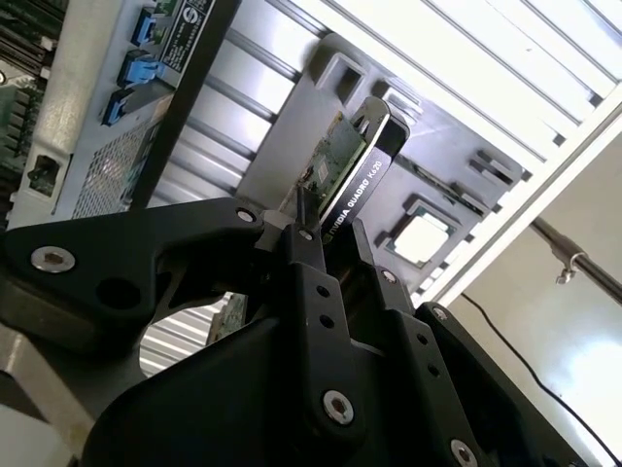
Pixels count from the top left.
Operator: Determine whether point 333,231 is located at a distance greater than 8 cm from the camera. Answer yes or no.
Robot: yes
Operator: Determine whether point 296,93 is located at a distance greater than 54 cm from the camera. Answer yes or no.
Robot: no
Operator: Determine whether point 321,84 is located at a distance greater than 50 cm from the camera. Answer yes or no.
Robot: no
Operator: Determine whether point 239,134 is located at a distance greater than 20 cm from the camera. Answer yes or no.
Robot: yes
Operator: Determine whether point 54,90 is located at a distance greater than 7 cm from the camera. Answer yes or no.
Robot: yes
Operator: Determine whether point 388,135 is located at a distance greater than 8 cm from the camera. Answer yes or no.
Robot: yes
